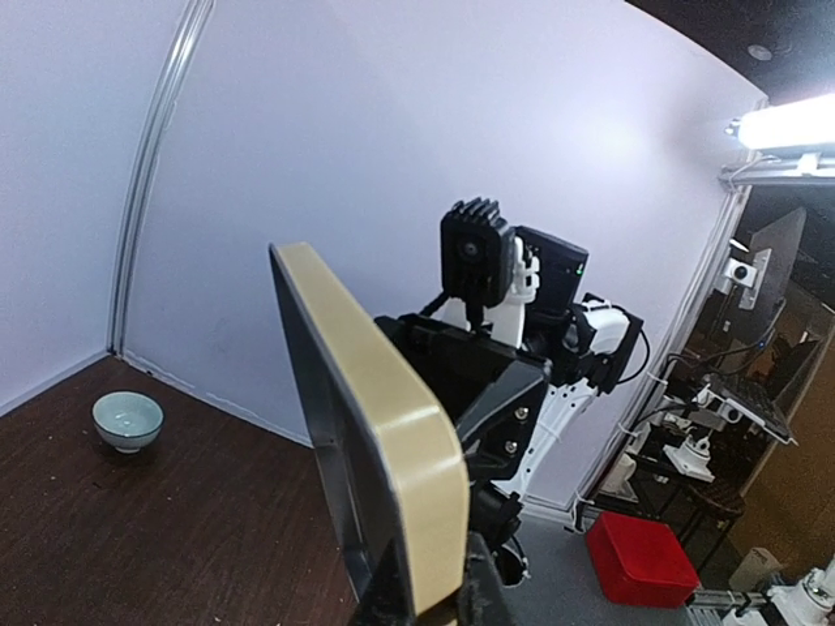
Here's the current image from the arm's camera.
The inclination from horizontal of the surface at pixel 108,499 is 0°.
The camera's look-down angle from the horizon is 15°.
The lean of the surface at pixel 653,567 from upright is 90°.
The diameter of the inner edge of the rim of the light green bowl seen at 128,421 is 10.2 centimeters.
